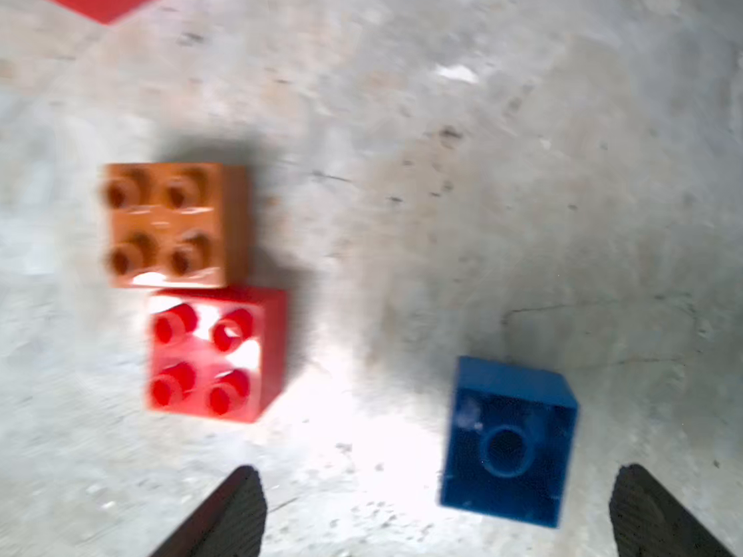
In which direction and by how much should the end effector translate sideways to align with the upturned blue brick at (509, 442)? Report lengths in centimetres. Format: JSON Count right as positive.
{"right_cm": 2.1}
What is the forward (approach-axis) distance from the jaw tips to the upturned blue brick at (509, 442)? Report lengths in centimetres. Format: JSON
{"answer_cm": 2.1}
